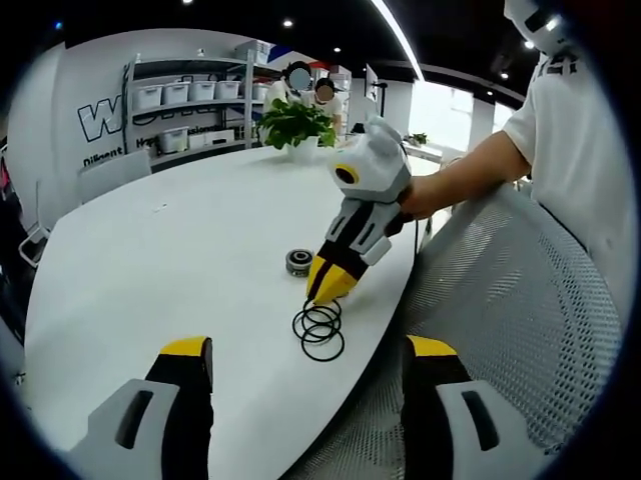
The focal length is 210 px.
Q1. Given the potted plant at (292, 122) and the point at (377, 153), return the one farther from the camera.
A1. the potted plant at (292, 122)

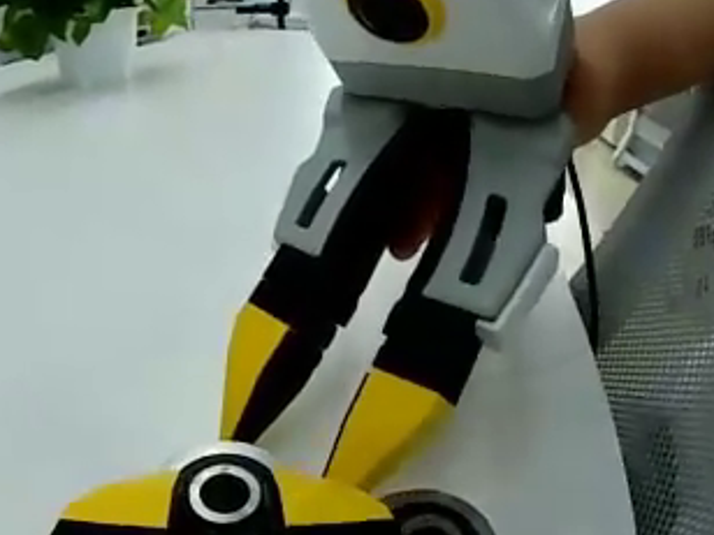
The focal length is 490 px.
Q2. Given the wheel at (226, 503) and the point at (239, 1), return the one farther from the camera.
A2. the point at (239, 1)

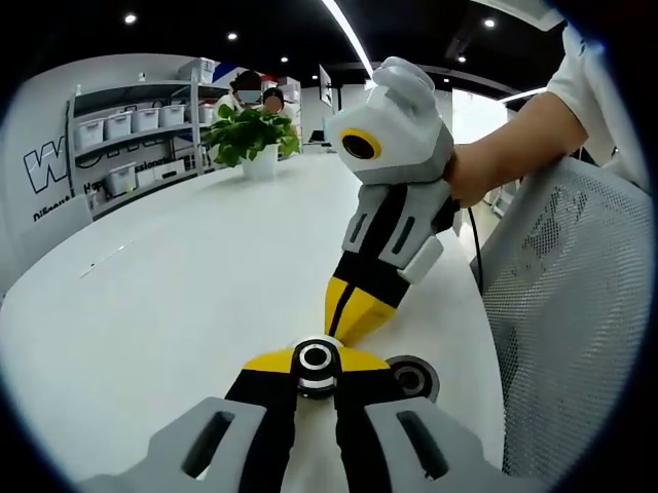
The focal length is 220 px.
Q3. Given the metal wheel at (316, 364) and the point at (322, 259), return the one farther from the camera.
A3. the point at (322, 259)

